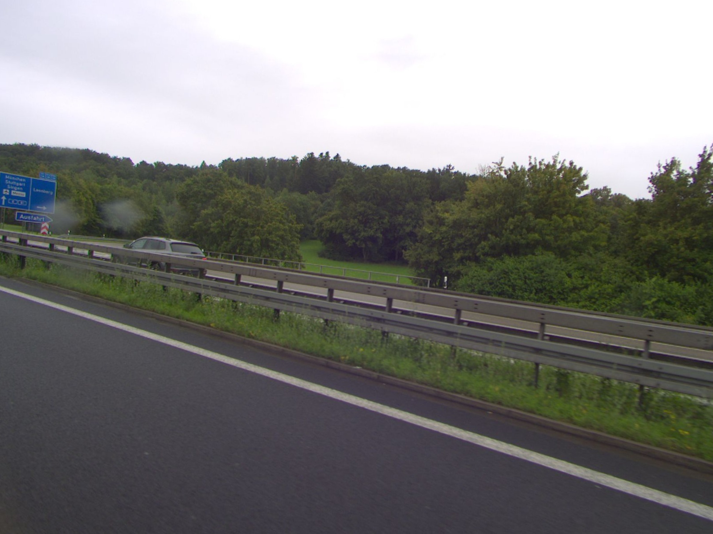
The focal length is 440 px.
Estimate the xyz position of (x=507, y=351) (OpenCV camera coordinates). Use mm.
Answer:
(2162, 1168, 6126)

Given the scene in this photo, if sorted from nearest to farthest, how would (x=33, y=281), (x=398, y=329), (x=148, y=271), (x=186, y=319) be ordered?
(x=398, y=329) → (x=186, y=319) → (x=148, y=271) → (x=33, y=281)

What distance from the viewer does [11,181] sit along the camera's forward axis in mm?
58217

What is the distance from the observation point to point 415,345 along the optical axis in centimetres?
717

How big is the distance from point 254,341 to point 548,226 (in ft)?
67.1

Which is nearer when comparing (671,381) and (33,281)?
(671,381)

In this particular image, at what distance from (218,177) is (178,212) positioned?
215 inches

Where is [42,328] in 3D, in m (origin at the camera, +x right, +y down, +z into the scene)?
(-5.01, 0.95, 7.37)

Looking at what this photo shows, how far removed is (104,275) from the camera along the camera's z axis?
1264cm

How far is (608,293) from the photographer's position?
67.0 feet

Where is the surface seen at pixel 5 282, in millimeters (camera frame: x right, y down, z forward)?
(-9882, 429, 13123)

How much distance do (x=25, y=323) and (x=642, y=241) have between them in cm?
2401

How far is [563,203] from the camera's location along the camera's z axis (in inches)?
946

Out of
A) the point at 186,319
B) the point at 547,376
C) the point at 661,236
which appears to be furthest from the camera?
the point at 661,236

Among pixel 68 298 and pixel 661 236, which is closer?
pixel 68 298

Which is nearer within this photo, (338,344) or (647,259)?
(338,344)

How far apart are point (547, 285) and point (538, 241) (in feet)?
12.9

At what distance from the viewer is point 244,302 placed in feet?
30.8

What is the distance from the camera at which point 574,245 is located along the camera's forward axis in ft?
80.2

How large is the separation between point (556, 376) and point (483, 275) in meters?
18.4

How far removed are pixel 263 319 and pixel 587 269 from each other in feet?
63.4

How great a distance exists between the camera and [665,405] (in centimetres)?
505

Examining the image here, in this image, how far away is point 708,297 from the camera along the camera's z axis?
18.1m
